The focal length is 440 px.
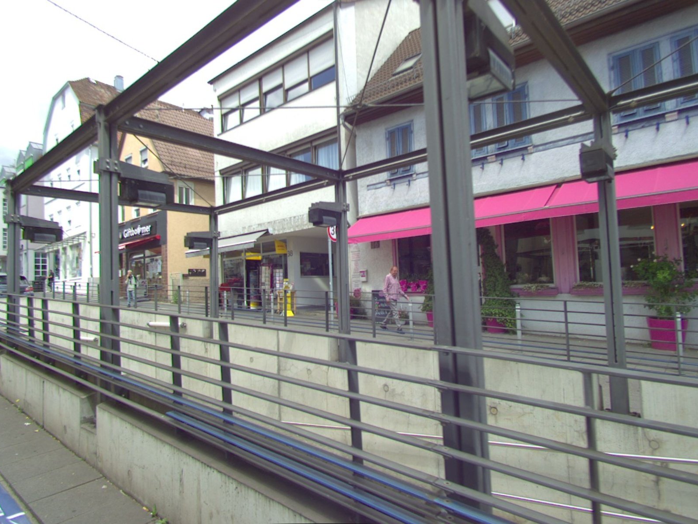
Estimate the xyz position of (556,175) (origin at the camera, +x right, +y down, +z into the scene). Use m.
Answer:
(4.94, -2.02, 10.71)

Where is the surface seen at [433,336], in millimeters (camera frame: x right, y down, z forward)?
(2030, 1741, 10646)

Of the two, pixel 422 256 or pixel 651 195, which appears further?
pixel 422 256

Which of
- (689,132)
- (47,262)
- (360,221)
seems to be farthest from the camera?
(47,262)

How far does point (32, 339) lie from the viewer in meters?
13.8

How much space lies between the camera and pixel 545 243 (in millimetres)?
17427

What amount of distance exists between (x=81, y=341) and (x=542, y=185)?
1227cm

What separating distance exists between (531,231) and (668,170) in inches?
333

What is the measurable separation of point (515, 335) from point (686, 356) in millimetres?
3758

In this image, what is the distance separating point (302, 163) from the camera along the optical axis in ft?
16.8

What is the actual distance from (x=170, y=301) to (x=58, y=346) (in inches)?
393

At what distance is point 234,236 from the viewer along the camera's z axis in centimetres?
1719

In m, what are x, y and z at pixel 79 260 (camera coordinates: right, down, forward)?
(-19.65, -0.12, 30.65)

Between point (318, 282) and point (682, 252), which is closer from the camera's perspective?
point (682, 252)

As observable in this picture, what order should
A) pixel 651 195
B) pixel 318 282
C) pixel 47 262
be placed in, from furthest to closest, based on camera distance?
pixel 47 262 → pixel 318 282 → pixel 651 195

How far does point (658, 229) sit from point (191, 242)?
35.4 ft

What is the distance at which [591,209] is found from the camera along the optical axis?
8.93 meters

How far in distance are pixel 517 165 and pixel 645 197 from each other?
3.34m

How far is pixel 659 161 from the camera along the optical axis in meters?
9.42

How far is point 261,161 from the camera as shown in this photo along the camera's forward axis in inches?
186

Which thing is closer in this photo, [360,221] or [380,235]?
[380,235]

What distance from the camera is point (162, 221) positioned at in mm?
22883

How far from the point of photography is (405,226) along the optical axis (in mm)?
11731
